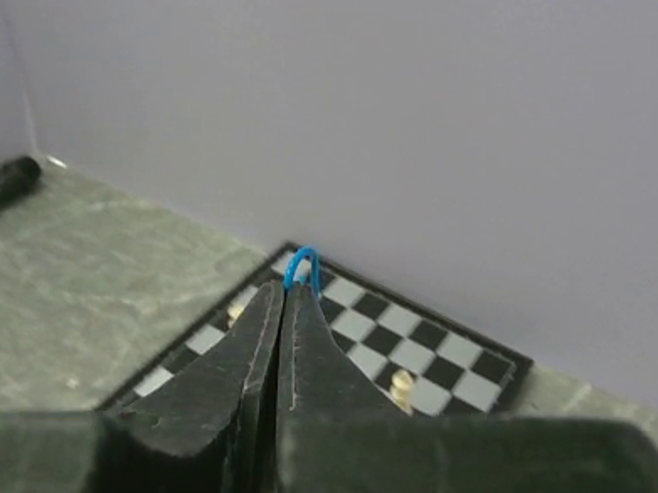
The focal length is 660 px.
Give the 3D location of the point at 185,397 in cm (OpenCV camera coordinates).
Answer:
(-1.8, 1.9, 8.4)

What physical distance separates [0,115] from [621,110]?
80.0 cm

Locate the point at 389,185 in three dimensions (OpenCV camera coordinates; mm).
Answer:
(62, -63, 685)

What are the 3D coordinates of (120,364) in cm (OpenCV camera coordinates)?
(-21.8, 12.2, 68.9)

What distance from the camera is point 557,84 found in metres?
0.54

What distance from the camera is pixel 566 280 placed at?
0.64 meters

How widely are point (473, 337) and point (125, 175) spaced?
51.6 centimetres

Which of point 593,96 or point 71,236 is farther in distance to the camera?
point 71,236

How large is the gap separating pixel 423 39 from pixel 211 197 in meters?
0.37

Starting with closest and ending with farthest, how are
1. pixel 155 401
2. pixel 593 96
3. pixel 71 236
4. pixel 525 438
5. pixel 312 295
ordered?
pixel 525 438
pixel 155 401
pixel 312 295
pixel 593 96
pixel 71 236

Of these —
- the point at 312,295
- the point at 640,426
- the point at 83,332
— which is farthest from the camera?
the point at 83,332

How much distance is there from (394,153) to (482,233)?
0.12 metres

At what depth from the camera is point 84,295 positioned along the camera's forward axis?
0.76m

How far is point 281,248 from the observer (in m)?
0.81

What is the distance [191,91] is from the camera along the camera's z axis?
754 mm

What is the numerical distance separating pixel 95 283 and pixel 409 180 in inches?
15.37

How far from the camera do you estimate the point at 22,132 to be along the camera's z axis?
956mm

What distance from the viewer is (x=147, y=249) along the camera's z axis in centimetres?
82.6

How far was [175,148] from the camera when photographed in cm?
82.3

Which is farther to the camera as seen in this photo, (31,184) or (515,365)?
(31,184)

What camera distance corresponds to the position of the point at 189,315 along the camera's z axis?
74.4 cm

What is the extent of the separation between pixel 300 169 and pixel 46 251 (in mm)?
345

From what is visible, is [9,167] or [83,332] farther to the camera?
[9,167]
